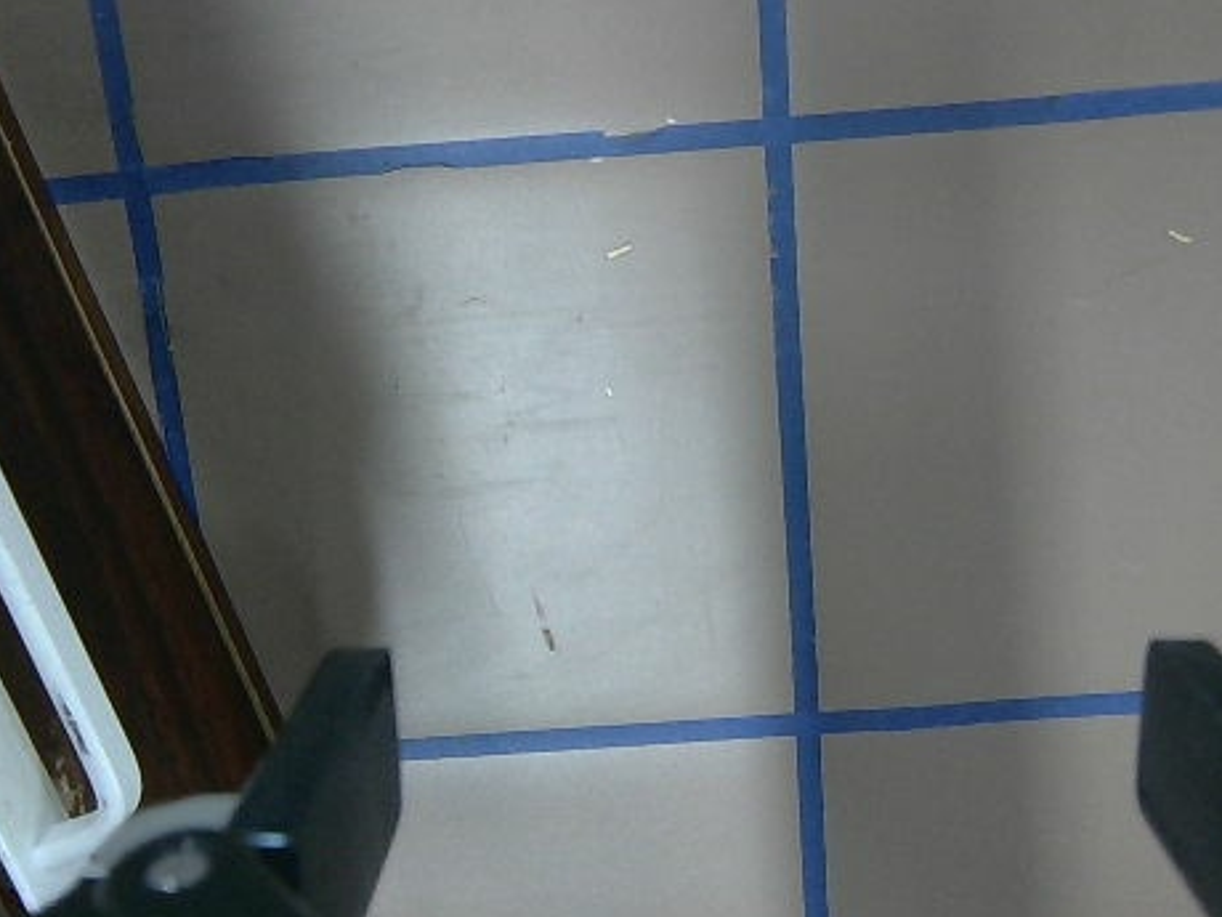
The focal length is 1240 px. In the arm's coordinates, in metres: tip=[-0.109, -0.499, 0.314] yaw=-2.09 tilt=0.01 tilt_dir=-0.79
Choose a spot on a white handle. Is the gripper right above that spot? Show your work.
White handle: at (46, 846)
Spot straight below the gripper: (724, 315)
Gap right in the picture ≈ -0.186 m
Gap up in the picture ≈ -0.116 m
Picture right, in the arm's axes = (cos(yaw), sin(yaw)) = (cos(-2.09), sin(-2.09)) = (-0.496, -0.868)
Picture up, in the arm's axes = (-sin(yaw), cos(yaw)) = (0.868, -0.496)
Move = gap right × picture right + gap up × picture up = -0.186 × (-0.496, -0.868) + (-0.116) × (0.868, -0.496) = (-0.008, 0.219) m
Goal = tip + move = (-0.109, -0.499) + (-0.008, 0.219) = (-0.117, -0.280) m
Distance to move = √((-0.008)² + 0.219²) = 0.219 m
Lined up (within 0.02 m)? 0.219 ≥ 0.02, so no
